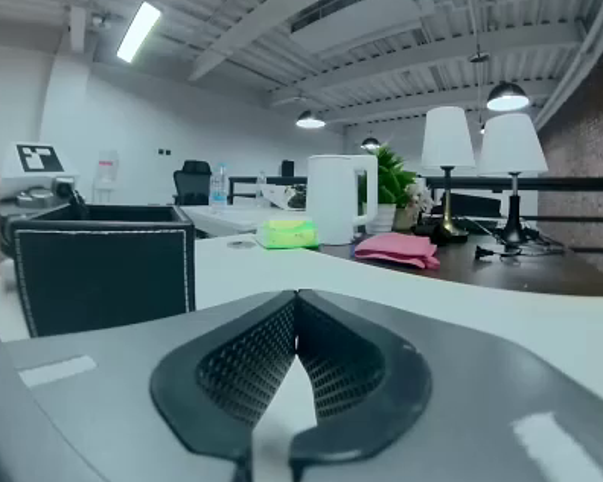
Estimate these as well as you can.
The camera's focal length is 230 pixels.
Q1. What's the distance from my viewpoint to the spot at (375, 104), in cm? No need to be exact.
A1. 398 cm.

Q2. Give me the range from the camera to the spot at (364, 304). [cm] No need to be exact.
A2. 10 cm.

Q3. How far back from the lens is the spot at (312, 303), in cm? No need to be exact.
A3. 10 cm.

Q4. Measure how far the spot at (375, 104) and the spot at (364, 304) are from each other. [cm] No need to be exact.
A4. 499 cm.

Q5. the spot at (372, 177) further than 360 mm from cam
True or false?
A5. True.

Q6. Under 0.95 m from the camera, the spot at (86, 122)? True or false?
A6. False.

